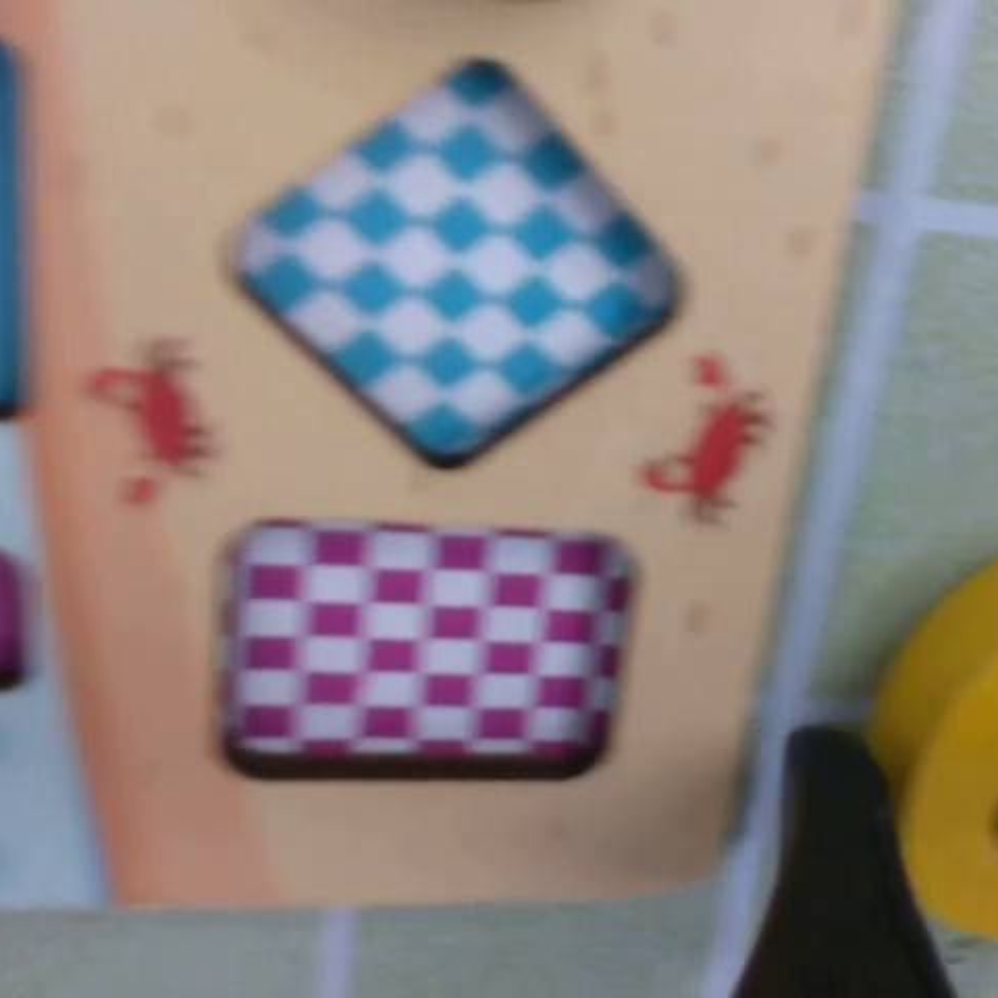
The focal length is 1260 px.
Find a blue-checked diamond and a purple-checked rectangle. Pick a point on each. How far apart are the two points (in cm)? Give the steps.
Blue-checked diamond: pixel (456, 254), depth ≈ 10.0 cm
Purple-checked rectangle: pixel (425, 647), depth ≈ 11.3 cm
Gap in the image plane ≈ 3.3 cm
Depth gap = 11.3 - 10.0 = 1.3 cm
Total distance = sqrt(gap in the image plane^2 + depth gap^2) = sqrt(3.3^2 + 1.3^2) = 3.5 cm
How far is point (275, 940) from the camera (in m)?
0.123
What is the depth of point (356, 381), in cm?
10.2
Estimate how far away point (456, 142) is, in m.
0.097
